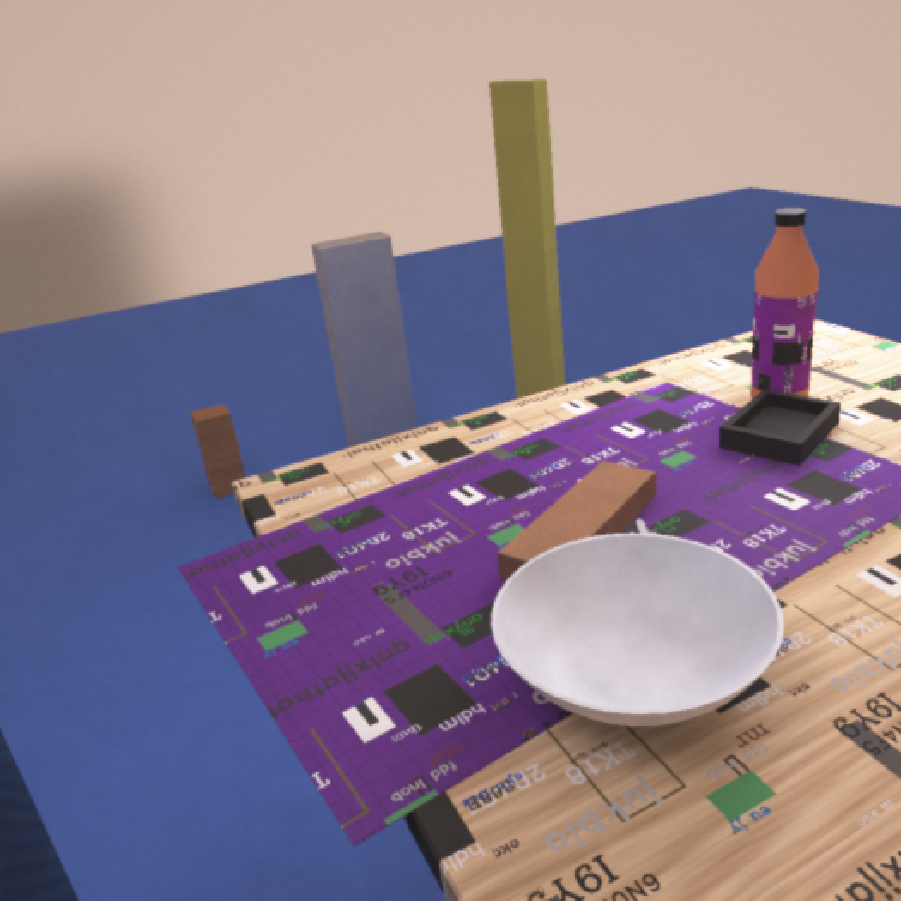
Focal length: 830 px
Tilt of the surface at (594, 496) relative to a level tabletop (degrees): 0
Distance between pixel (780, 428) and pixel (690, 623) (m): 0.336
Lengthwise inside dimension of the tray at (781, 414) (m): 0.094
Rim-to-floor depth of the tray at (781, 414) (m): 0.015
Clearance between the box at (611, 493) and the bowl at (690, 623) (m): 0.013
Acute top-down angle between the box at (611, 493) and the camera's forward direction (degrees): 41
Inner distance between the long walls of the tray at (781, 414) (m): 0.066
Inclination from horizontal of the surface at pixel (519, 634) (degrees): 51
